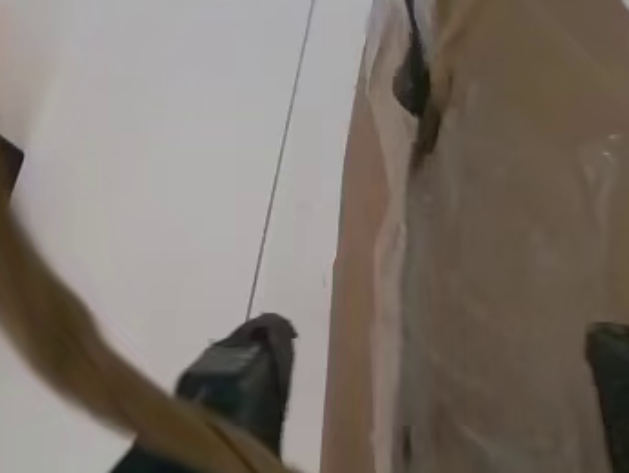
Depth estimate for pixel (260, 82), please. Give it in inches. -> 13 in
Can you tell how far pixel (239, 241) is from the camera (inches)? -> 11 in
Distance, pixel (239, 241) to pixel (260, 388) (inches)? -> 8 in
